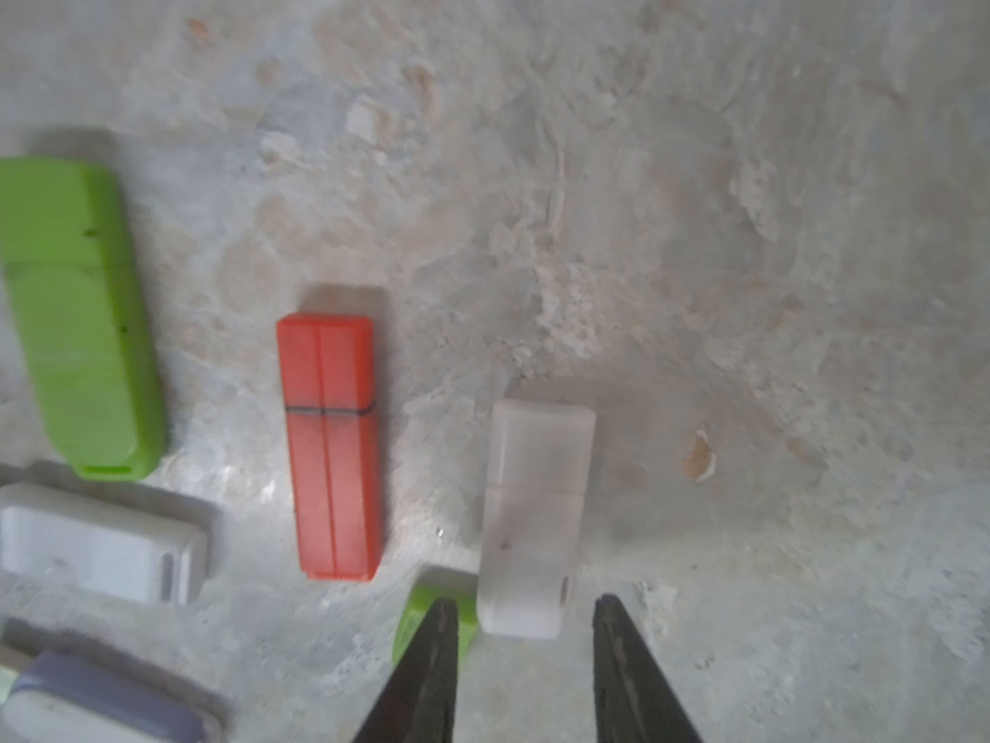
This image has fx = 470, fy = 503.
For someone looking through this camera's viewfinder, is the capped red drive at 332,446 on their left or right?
left
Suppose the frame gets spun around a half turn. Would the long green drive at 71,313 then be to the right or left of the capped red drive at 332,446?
right
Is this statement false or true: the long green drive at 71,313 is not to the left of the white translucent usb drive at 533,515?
false
